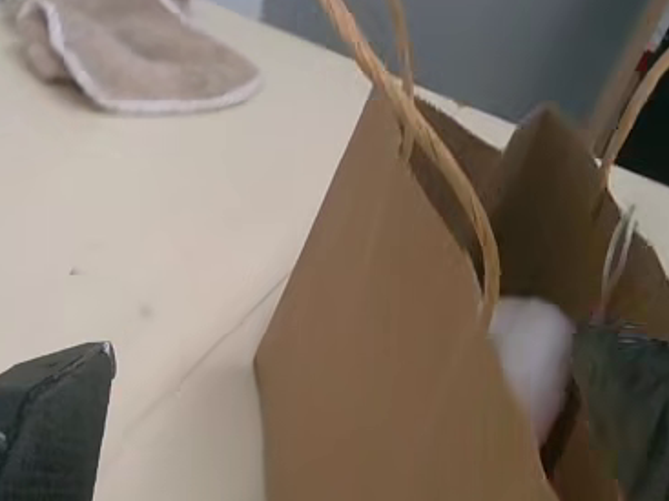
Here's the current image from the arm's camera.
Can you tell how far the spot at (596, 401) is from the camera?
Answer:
The camera is 9.4 cm from the spot at (596, 401).
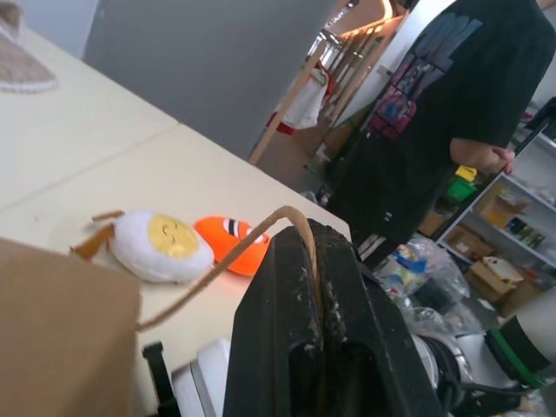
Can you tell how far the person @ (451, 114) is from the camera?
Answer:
The camera is 85.0 cm from the person @ (451, 114).
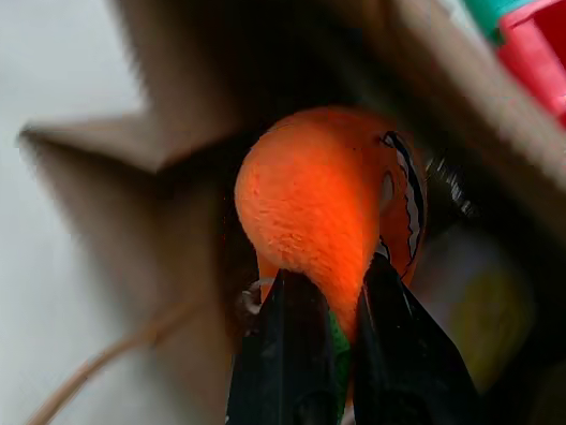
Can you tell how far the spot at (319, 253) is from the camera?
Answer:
The camera is 7.1 cm from the spot at (319, 253).
